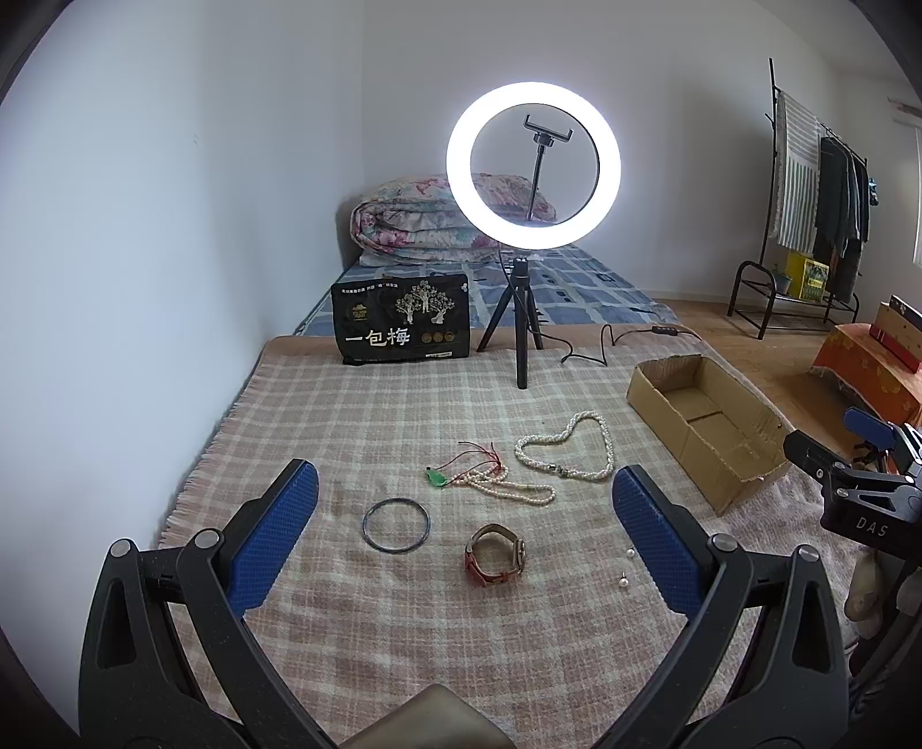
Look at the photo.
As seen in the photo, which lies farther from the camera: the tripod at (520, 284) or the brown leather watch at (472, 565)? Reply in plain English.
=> Between the tripod at (520, 284) and the brown leather watch at (472, 565), the object deeper in the scene is the tripod.
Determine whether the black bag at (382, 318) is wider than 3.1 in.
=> Yes
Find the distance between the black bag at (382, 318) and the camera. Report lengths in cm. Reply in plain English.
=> From the lens, the black bag at (382, 318) is about 59.6 cm away.
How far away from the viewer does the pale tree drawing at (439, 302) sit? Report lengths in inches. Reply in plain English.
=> The pale tree drawing at (439, 302) is at a depth of 23.6 in.
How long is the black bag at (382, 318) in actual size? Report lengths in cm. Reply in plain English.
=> The longest measurement of the black bag at (382, 318) is around 23.6 cm.
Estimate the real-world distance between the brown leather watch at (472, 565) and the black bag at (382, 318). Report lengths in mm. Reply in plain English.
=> The segment joining the brown leather watch at (472, 565) and the black bag at (382, 318) has a length of 430 mm.
